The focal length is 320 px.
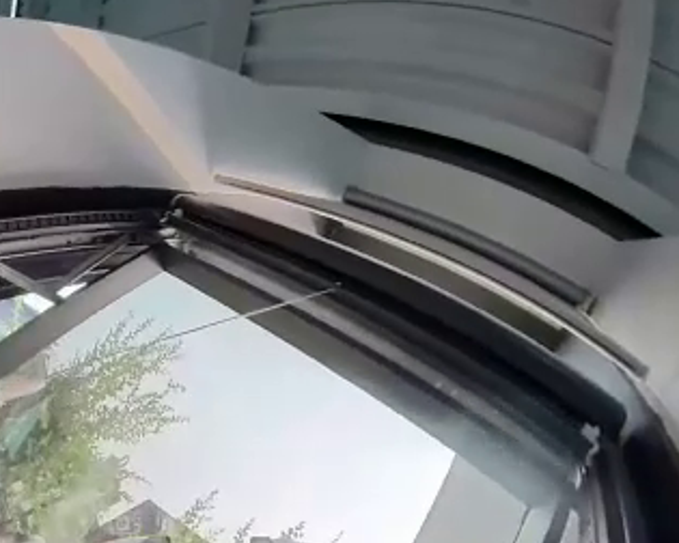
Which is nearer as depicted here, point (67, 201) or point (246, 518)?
point (246, 518)

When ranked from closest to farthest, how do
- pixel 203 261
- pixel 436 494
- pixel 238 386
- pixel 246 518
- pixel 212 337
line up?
1. pixel 246 518
2. pixel 436 494
3. pixel 238 386
4. pixel 212 337
5. pixel 203 261

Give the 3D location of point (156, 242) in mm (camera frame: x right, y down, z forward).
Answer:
(-305, -66, 520)

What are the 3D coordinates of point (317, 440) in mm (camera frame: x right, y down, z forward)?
(-14, 173, 318)

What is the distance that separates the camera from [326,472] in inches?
11.44

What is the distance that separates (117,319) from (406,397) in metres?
0.419

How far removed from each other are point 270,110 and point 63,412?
0.694m

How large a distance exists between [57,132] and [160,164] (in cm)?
18.6

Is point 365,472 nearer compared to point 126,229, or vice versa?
point 365,472

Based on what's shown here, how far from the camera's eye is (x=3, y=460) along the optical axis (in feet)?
0.648

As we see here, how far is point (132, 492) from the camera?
22.4 centimetres

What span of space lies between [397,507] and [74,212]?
0.548 metres

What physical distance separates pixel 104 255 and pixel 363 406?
44.8 centimetres

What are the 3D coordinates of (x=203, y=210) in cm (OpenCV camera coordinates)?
(-21.1, -10.9, 52.0)

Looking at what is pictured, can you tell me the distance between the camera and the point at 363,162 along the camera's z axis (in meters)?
1.118

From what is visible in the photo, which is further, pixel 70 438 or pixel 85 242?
pixel 85 242

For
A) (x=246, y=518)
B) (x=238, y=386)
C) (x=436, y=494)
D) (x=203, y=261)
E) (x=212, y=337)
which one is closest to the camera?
(x=246, y=518)

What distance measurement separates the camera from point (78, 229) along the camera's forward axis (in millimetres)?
383

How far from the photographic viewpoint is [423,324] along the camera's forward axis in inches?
14.18

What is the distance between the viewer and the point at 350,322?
38.6 cm

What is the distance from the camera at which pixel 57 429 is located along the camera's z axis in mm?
252

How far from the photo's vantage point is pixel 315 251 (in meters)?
0.431

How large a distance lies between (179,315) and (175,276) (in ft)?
0.336
